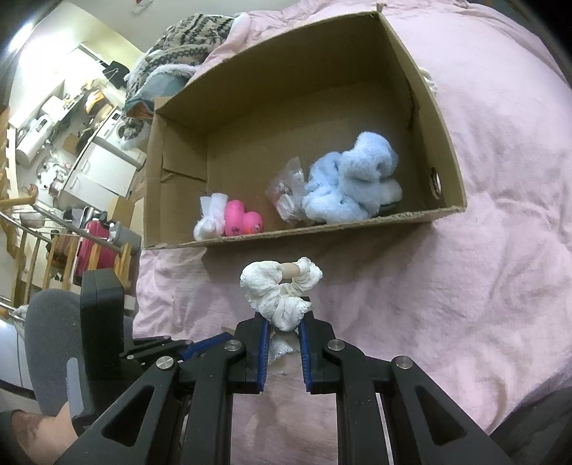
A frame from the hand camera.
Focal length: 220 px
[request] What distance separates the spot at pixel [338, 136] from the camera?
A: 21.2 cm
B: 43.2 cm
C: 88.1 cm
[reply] A: 21.2 cm
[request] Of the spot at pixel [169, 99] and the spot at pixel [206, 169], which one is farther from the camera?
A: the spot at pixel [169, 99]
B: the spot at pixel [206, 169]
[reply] B: the spot at pixel [206, 169]
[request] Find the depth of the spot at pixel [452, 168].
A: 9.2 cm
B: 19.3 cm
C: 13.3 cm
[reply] A: 9.2 cm
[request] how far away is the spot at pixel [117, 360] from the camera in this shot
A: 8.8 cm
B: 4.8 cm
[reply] A: 8.8 cm
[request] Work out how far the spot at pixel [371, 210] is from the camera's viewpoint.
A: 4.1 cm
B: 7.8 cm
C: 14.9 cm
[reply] C: 14.9 cm
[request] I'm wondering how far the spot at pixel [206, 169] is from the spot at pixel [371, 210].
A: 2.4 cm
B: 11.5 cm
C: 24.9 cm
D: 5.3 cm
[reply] C: 24.9 cm
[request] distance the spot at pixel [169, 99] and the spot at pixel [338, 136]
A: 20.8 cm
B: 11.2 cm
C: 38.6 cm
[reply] A: 20.8 cm
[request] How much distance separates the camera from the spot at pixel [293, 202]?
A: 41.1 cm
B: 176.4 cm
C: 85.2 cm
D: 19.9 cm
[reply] D: 19.9 cm
